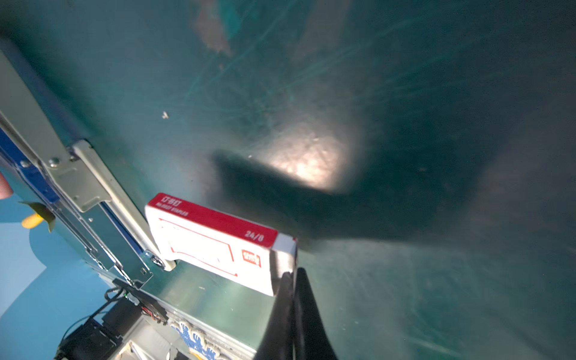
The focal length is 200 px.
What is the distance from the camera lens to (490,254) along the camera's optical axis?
0.068m

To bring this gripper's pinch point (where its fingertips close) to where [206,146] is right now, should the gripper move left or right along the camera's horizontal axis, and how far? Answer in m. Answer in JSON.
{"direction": "left", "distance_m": 0.041}

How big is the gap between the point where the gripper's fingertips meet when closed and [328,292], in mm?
44

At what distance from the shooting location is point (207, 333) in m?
0.363

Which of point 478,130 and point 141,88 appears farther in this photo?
point 141,88

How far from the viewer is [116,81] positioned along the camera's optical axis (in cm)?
10.5

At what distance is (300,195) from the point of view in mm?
91

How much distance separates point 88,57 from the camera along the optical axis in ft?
0.344

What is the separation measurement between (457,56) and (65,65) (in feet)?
0.612

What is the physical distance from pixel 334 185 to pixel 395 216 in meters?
0.025

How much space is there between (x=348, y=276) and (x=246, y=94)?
0.320ft

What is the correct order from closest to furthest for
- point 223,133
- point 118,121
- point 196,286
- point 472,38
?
point 472,38 → point 223,133 → point 118,121 → point 196,286

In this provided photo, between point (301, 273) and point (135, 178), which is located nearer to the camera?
point (301, 273)

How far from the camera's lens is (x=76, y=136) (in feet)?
0.530

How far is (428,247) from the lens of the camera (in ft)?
0.253

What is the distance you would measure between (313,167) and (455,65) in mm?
49

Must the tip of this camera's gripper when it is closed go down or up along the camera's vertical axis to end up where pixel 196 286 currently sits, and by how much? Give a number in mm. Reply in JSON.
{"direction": "down", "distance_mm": 85}

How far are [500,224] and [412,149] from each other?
0.035m

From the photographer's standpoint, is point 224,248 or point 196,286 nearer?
point 224,248

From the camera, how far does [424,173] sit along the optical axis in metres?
0.064

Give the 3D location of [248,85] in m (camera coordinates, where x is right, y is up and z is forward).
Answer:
(-0.015, 0.027, 0.073)

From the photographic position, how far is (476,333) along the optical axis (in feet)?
0.292

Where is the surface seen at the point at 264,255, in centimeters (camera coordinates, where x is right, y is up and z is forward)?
(-1.1, -3.6, 8.5)

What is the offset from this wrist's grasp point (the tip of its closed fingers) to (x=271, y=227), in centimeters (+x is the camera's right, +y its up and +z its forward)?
(-1.0, 1.8, 1.8)

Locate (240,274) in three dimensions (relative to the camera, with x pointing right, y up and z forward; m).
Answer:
(-0.024, -0.050, 0.098)

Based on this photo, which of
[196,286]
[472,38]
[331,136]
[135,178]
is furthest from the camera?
[196,286]

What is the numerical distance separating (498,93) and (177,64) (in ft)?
0.341
